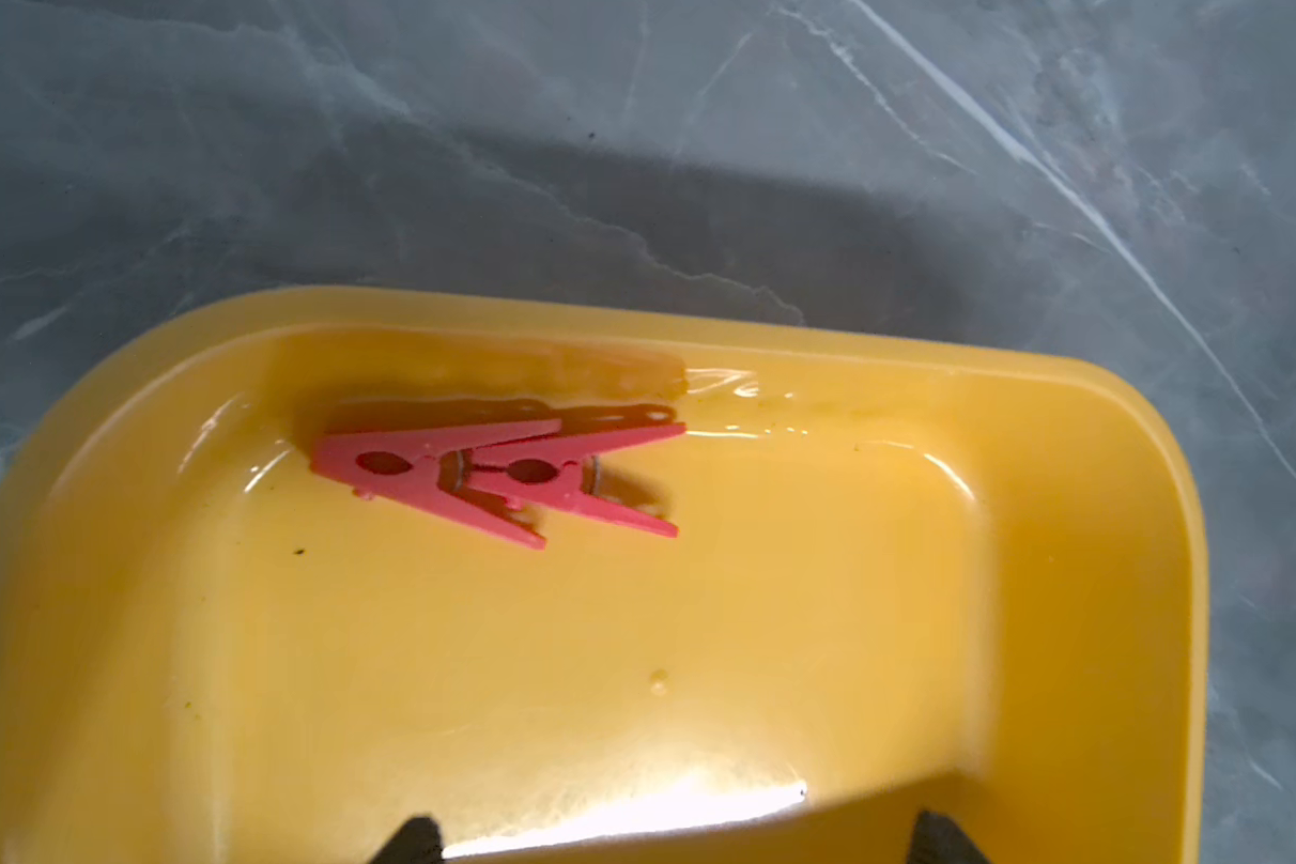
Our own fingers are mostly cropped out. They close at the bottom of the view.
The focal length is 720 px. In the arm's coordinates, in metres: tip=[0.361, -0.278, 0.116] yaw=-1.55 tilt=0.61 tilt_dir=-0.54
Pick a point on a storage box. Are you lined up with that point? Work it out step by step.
Storage box: at (541, 669)
Spot straight below the gripper: (560, 668)
Error right in the picture ≈ -0.005 m
Error up in the picture ≈ 0.000 m
Picture right, in the arm's axes = (cos(yaw), sin(yaw)) = (cos(-1.55), sin(-1.55)) = (0.021, -1.000)
Picture up, in the arm's axes = (-sin(yaw), cos(yaw)) = (1.000, 0.021)
Move = error right × picture right + error up × picture up = -0.005 × (0.021, -1.000) + 0.000 × (1.000, 0.021) = (0.000, 0.005) m
Target = tip + move = (0.361, -0.278) + (0.000, 0.005) = (0.361, -0.273) m
Length of the move = √(0.000² + 0.005²) = 0.005 m
Lined up (within 0.02 m)? 0.005 < 0.02, so yes
